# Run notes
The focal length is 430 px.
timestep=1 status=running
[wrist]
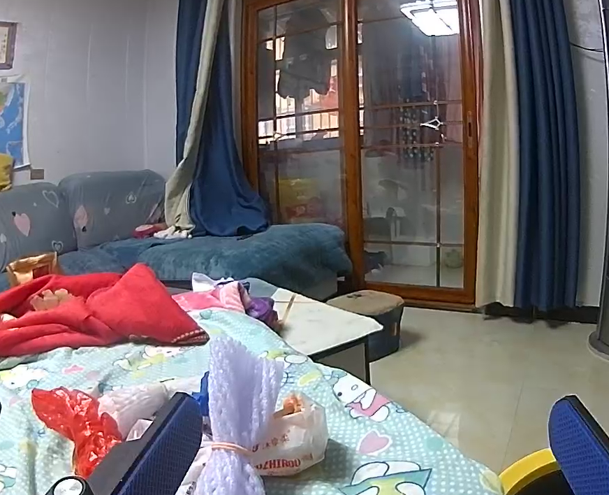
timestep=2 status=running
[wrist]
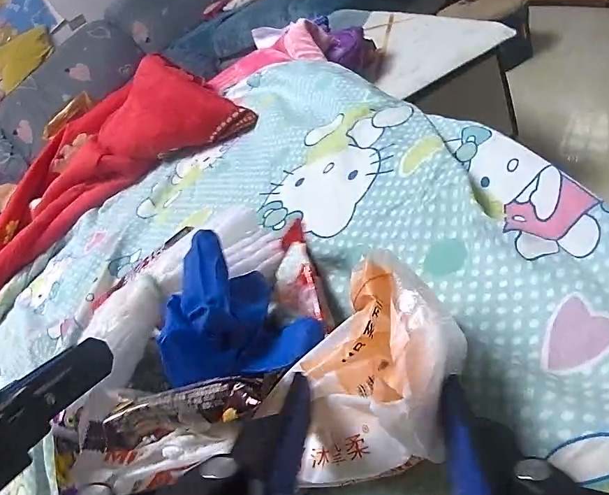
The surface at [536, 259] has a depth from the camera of 0.16 meters.
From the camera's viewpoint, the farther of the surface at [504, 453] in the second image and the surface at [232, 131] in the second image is the surface at [232, 131] in the second image.
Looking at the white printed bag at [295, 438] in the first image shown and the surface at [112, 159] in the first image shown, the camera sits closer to the white printed bag at [295, 438] in the first image shown.
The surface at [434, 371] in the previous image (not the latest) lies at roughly 1.63 meters from the camera.
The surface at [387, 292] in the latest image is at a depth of 0.13 meters.
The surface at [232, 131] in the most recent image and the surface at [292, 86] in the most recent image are 0.07 meters apart.
